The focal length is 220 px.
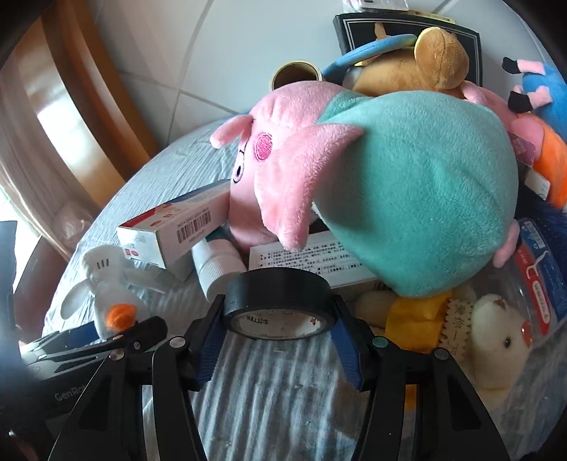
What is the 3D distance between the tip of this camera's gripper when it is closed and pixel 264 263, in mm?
26

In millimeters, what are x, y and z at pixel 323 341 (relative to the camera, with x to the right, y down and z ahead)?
(25, 56, 112)

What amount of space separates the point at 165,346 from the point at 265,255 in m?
0.081

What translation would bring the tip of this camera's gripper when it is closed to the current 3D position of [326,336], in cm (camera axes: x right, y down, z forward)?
(2.6, 1.7, -1.6)

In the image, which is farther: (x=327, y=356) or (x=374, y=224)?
(x=327, y=356)

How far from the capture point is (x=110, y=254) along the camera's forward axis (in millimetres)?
147

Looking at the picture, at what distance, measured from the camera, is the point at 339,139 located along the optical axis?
63 mm

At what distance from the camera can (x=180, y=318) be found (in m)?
0.149

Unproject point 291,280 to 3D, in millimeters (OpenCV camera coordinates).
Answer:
(5, 16, 90)

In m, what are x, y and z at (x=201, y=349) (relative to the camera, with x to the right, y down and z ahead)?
(-0.030, 0.042, 0.074)

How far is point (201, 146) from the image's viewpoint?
1.258 ft

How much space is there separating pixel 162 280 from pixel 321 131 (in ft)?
0.594

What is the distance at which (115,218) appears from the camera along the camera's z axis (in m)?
0.323

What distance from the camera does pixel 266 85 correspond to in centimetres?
41.5

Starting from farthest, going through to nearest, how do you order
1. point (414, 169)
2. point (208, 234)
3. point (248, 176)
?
point (208, 234), point (248, 176), point (414, 169)

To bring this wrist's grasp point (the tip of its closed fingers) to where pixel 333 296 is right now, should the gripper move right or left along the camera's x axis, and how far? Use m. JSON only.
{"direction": "right", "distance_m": 0.026}

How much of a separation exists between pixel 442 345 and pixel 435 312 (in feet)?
0.054

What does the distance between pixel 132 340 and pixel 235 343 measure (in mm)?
66

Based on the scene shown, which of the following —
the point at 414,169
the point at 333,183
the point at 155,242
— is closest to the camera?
the point at 414,169

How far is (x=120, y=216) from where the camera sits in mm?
319

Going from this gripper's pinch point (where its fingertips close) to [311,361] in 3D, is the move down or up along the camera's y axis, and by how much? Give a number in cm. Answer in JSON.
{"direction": "down", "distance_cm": 2.9}

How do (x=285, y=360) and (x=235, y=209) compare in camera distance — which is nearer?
(x=285, y=360)

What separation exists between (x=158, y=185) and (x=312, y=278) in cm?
34.4

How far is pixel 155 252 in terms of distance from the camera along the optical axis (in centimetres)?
10.0

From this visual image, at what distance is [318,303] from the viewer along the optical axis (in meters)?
0.090

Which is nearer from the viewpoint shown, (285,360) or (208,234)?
(285,360)

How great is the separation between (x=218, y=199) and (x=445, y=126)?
0.459ft
